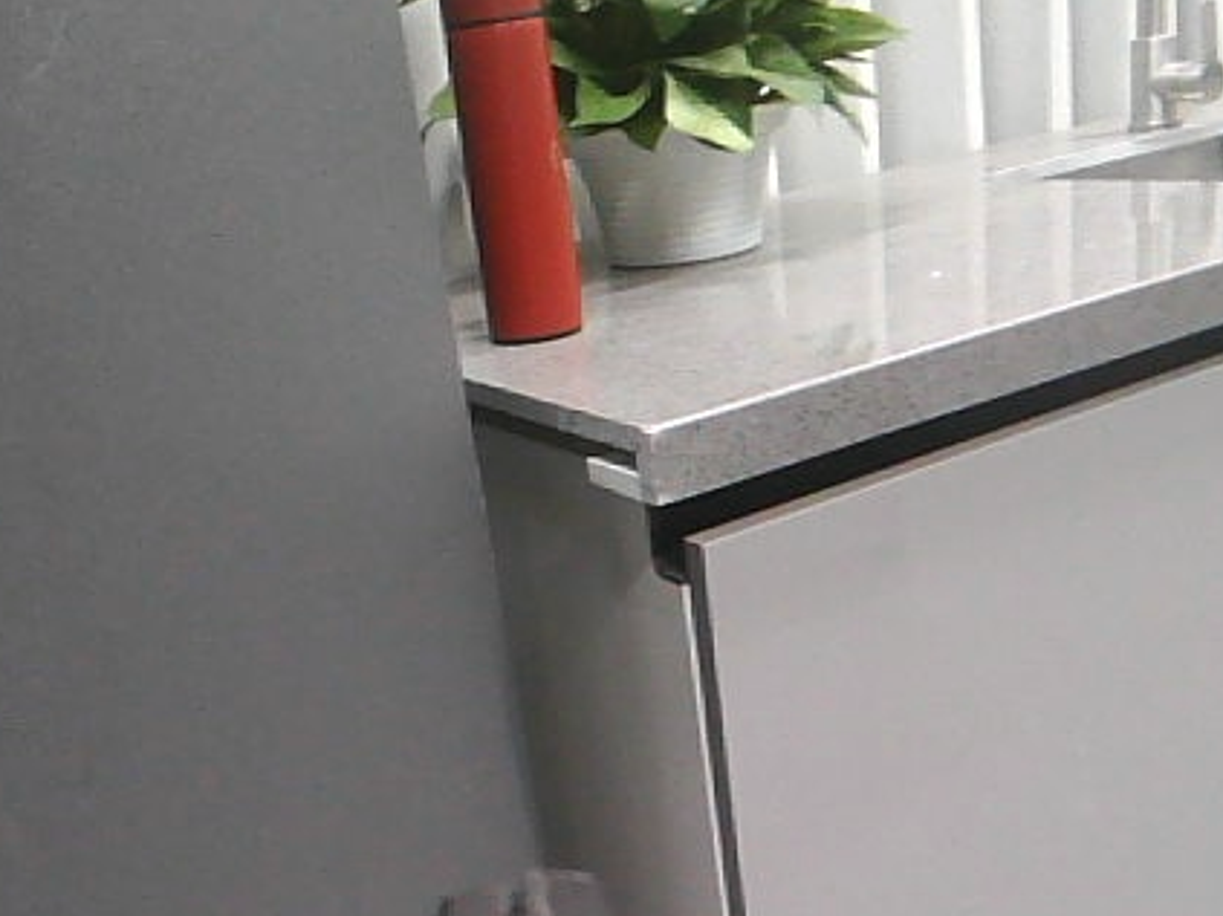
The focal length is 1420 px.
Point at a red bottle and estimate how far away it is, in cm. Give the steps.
Location: (547, 273)
Opposite edges: (467, 161), (561, 148)
Size in pixels = √((561 - 467)² + (161 - 148)²) = 95 px
True size ≈ 6.8 cm
Distance from the camera = focal length × true size / size in pixels = 1420 × 6.8 / 95 = 101.6 cm
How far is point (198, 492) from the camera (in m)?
0.64
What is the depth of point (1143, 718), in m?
1.03
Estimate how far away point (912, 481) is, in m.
0.85
